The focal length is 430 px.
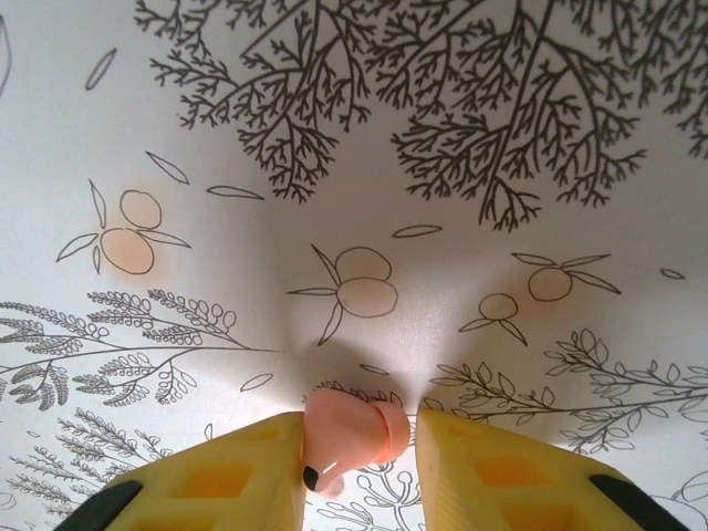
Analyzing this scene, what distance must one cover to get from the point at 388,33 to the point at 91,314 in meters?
0.086

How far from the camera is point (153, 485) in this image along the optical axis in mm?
62

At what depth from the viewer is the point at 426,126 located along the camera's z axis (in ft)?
0.198

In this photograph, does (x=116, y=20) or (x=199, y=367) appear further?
(x=199, y=367)

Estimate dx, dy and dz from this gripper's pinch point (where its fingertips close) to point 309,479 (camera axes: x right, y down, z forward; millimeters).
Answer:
(-10, 6, -11)

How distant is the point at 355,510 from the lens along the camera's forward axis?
0.384 feet

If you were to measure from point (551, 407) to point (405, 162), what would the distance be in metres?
0.056

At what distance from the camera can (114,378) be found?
10.8 centimetres

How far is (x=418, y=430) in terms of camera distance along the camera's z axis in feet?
0.290

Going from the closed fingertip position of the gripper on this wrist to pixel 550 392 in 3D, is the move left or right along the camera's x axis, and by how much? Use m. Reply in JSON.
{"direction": "right", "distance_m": 0.035}

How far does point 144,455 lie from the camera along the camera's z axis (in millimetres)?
125

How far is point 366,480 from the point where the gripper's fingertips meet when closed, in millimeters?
24

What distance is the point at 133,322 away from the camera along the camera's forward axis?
0.095 m

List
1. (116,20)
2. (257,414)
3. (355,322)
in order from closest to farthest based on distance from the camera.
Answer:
(116,20), (355,322), (257,414)

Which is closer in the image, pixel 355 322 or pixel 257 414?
pixel 355 322

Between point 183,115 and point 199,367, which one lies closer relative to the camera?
point 183,115

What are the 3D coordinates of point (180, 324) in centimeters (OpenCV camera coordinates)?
(-3.8, 1.3, 9.2)

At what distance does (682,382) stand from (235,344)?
0.276ft

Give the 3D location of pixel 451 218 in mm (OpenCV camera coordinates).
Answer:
(15, -7, 67)

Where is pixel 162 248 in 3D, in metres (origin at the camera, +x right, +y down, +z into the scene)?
(-0.037, -0.003, 0.082)

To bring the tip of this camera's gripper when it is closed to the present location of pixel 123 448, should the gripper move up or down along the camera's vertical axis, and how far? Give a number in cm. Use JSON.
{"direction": "down", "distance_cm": 1.8}

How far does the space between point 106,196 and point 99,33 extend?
28 mm

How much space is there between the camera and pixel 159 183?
74 millimetres

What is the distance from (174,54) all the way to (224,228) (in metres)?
0.028

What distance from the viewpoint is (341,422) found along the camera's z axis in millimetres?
83

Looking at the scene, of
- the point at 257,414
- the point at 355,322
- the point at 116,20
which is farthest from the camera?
the point at 257,414
